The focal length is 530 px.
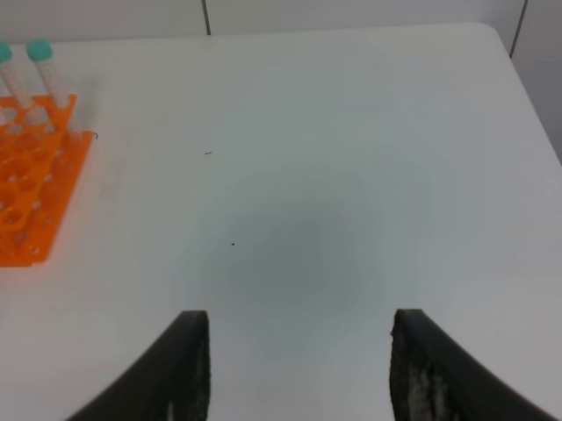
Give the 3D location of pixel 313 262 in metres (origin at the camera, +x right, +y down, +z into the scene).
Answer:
(0.025, 0.043, 0.445)

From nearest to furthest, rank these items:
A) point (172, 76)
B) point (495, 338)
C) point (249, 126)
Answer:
1. point (495, 338)
2. point (249, 126)
3. point (172, 76)

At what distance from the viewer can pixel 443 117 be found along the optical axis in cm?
56.6

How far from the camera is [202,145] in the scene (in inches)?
21.68

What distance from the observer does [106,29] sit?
685 mm

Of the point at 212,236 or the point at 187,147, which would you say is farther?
the point at 187,147

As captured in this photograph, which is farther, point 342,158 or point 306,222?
point 342,158

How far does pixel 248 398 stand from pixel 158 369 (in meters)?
0.299

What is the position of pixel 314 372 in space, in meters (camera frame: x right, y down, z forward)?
(0.023, 0.114, 0.382)

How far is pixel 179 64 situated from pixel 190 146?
0.497 ft

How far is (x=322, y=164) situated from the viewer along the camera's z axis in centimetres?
52.5

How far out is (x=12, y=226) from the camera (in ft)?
1.387

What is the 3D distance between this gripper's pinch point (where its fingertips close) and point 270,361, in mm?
280

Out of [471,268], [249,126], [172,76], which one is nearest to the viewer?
[471,268]

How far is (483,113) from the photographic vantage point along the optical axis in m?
0.568

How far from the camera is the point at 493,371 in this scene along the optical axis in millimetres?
377

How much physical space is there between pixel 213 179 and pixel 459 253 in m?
0.235

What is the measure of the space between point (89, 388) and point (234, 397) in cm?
10.3

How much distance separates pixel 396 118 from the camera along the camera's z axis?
1.861 feet

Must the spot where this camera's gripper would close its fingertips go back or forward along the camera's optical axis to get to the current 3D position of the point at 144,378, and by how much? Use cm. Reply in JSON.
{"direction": "back", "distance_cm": 3.2}

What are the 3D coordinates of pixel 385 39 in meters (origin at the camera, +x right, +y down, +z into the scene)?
(0.128, -0.216, 0.671)

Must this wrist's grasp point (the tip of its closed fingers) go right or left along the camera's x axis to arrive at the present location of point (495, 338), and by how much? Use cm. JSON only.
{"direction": "right", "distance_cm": 15.3}

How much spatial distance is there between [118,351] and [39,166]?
0.179m

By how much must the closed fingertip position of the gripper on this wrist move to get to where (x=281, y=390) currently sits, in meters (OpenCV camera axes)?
(-0.003, 0.095, 0.254)

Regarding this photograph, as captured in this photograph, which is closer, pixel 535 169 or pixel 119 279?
pixel 119 279

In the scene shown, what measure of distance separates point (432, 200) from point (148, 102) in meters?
0.328

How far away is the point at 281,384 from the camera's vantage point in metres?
0.377
